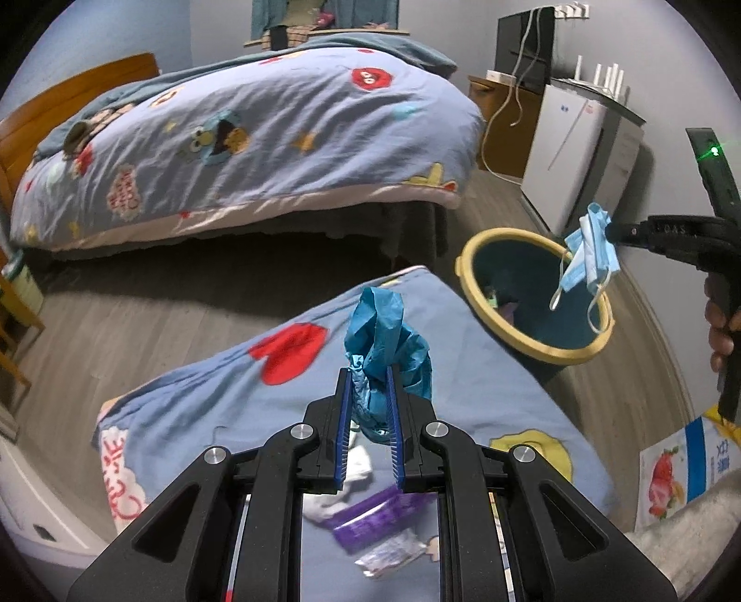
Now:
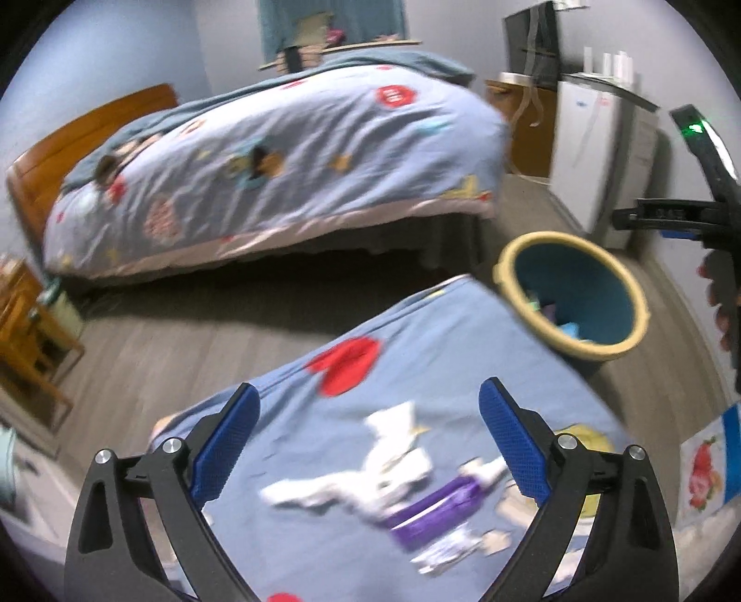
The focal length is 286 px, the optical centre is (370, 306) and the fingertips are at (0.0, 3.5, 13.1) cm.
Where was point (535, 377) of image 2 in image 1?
[489, 377]
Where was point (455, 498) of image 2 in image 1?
[397, 502]
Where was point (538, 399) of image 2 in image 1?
[491, 400]
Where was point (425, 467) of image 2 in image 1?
[365, 466]
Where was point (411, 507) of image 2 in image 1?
[352, 508]
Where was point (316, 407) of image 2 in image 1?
[256, 395]
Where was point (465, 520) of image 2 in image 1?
[409, 525]
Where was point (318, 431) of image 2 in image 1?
[257, 422]
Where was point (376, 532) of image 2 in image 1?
[316, 532]
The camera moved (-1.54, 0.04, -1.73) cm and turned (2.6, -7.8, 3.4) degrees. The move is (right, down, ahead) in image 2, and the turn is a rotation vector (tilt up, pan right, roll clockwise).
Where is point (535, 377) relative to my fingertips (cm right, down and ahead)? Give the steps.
In image 1: (489, 377)
Lens distortion: too large to triangulate
Estimated depth ≈ 28.8 cm
Right of the camera ≈ 19.3 cm
Down from the camera ≈ 8.4 cm
Offset = (right, down, depth) - fingertips = (19.3, 8.4, 28.8) - (0.0, 3.5, 13.1) = (19.3, 4.9, 15.7) cm
Between the fingers? no
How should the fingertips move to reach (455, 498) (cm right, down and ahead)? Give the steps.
In image 1: (397, 502)
Lens distortion: too large to triangulate
Estimated depth ≈ 19.8 cm
Right of the camera ≈ 7.3 cm
Down from the camera ≈ 16.7 cm
Offset = (right, down, depth) - fingertips = (7.3, 16.7, 19.8) - (0.0, 3.5, 13.1) = (7.3, 13.2, 6.7) cm
Between the fingers? no
